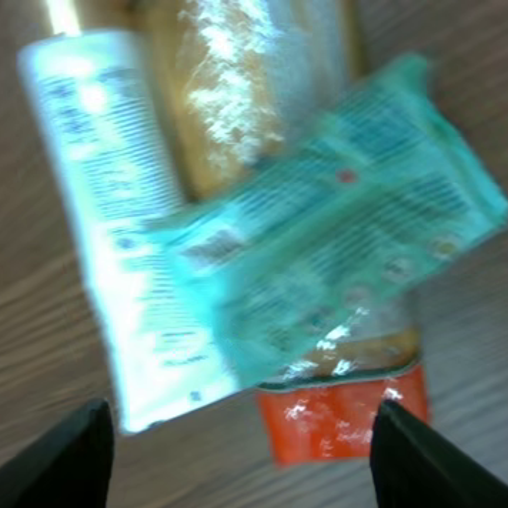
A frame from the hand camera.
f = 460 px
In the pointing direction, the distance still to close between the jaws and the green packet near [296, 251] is 9 centimeters.
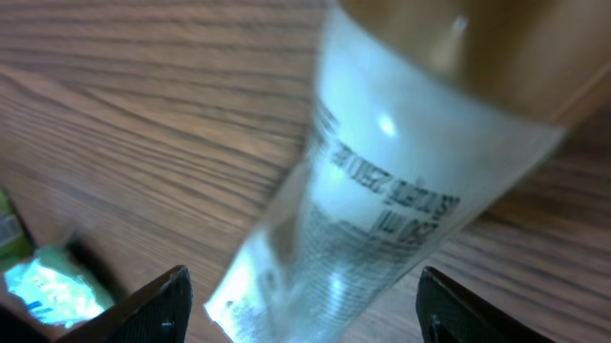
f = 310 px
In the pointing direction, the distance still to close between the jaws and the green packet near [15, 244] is 14 centimeters.
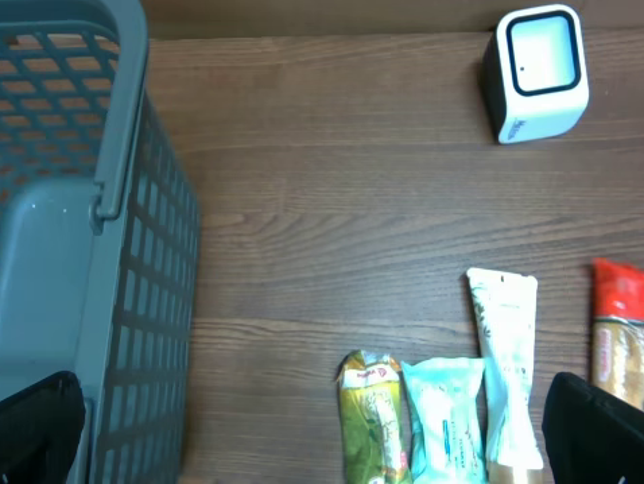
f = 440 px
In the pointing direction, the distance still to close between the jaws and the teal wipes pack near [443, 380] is 25 centimeters.
